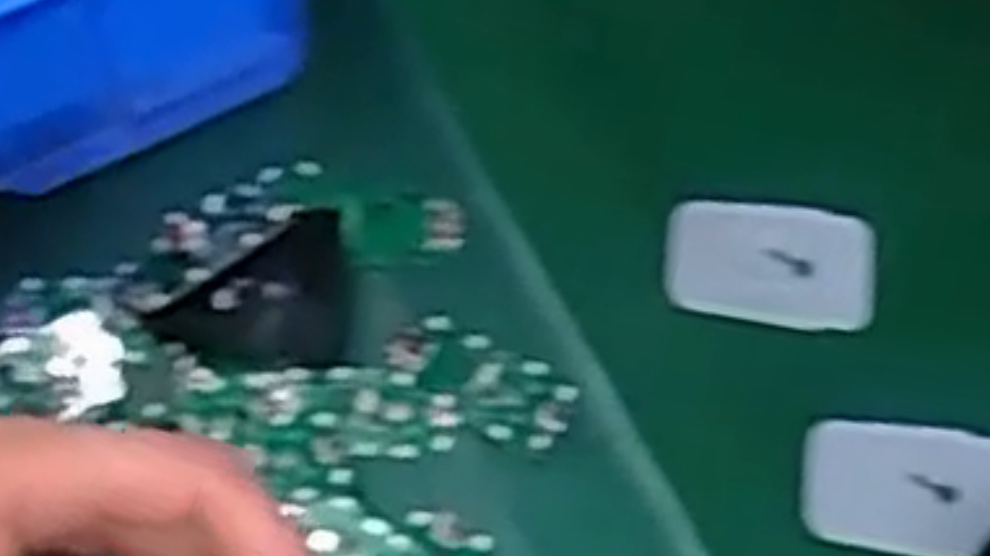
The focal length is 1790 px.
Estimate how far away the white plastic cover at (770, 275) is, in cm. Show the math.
Edge pixels: (663, 257), (875, 276)
Actual span ~ 7.6 cm
Span in pixels = sqrt((875 - 663)**2 + (276 - 257)**2) = 213 px
Distance from the camera = focal length * actual span / span in pixels = 1790 * 7.6 / 213 = 63.9 cm
